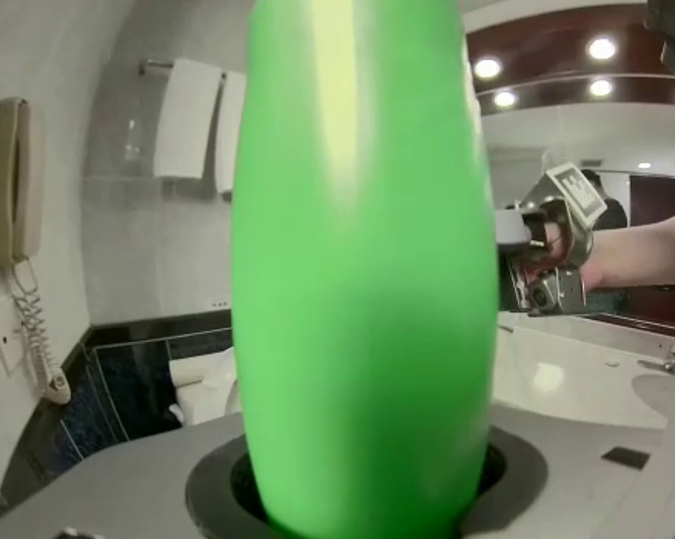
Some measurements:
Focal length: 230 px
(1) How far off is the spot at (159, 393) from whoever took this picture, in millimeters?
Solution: Roughly 618 millimeters.
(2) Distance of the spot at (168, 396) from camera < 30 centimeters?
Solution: Nope.
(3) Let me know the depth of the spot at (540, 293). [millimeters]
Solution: It's about 170 millimeters away.
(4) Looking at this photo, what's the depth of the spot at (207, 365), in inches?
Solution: It's 26.1 inches away.
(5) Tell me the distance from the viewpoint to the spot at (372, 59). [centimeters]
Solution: About 4.8 centimeters from the camera.
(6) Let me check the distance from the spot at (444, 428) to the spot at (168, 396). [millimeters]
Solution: 917 millimeters or so.
